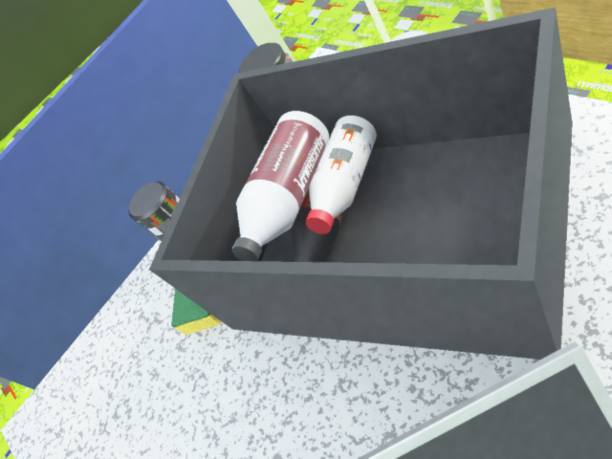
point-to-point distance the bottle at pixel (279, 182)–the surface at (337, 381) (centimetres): 23.4
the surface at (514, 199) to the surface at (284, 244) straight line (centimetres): 30.7
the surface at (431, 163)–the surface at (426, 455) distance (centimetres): 43.5
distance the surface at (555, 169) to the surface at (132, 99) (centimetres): 78.6
